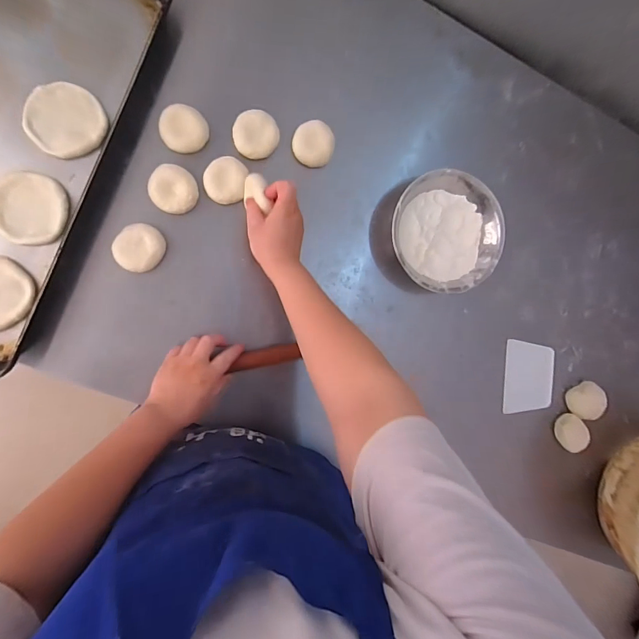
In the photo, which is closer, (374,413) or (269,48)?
(374,413)

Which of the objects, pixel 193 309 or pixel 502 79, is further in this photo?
pixel 502 79

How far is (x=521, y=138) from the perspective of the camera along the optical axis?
2.106 feet

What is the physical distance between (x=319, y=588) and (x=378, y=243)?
1.581 feet

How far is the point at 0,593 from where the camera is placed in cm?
28.2

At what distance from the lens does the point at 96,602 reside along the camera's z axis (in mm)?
212

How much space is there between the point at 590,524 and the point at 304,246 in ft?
2.503

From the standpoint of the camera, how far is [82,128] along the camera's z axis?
0.473 metres

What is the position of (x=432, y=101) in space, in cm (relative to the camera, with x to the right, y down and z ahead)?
(19.8, -38.8, 63.3)

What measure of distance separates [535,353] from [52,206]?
0.812 meters

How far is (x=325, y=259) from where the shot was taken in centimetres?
58.5

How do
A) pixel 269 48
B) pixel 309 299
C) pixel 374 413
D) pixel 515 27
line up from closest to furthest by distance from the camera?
pixel 374 413, pixel 309 299, pixel 515 27, pixel 269 48

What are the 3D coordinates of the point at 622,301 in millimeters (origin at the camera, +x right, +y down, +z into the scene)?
(553, -36, 709)

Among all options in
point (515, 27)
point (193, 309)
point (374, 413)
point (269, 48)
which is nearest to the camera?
point (374, 413)

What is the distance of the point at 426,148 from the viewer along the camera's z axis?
66.5 centimetres

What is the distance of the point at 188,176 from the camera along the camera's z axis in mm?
503

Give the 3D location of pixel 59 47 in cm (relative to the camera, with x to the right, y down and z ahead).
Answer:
(-37.0, -38.7, 46.6)

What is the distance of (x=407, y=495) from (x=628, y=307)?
0.682m

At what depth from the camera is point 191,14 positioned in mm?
638

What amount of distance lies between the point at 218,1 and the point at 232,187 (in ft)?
1.368

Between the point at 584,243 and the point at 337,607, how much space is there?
73.2cm

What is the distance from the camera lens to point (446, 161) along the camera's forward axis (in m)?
0.658

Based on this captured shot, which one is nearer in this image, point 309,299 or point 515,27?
point 309,299
